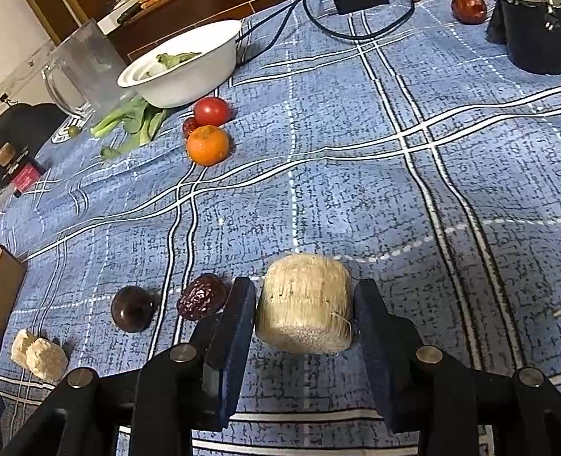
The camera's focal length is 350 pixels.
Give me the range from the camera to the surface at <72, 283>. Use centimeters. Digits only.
24.9
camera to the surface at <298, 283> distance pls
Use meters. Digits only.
0.115
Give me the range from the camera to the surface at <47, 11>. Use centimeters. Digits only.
102.6
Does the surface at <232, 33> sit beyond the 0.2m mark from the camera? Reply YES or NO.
YES.
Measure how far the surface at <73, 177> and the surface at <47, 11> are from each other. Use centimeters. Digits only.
129.2
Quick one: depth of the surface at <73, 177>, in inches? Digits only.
15.3
